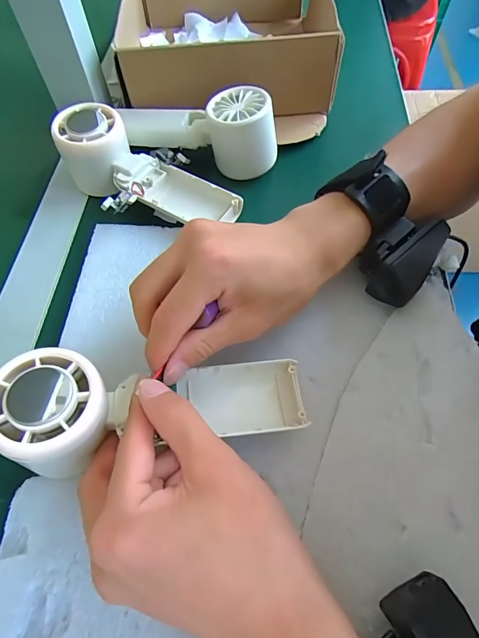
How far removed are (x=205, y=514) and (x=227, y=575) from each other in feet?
0.07

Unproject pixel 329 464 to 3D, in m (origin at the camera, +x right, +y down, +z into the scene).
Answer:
(0.051, 0.083, 0.222)

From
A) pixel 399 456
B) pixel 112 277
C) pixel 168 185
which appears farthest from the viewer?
pixel 168 185

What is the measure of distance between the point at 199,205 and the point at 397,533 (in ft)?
0.86

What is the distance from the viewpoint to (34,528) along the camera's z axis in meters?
0.21

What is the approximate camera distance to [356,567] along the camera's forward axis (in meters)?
0.20

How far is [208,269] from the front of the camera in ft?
0.62

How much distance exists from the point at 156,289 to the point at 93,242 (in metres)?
0.13

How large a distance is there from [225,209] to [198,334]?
0.14m

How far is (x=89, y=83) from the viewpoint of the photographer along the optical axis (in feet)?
1.12

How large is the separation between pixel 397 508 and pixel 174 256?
0.18 m

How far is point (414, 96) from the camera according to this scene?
1.11m

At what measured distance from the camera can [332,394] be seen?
243mm

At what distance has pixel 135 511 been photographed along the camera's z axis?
0.15 metres

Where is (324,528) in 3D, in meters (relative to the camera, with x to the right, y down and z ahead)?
(0.045, 0.112, 0.207)

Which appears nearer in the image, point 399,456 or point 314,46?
point 399,456

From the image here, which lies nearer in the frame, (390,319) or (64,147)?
(390,319)

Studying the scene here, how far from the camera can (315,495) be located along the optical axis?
216 mm

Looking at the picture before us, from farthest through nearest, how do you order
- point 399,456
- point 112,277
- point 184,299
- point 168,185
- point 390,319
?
point 168,185 → point 112,277 → point 390,319 → point 399,456 → point 184,299

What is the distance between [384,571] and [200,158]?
332 mm

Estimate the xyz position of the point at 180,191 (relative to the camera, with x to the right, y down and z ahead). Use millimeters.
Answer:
(-49, -106, 324)

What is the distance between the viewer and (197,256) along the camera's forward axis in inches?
7.47
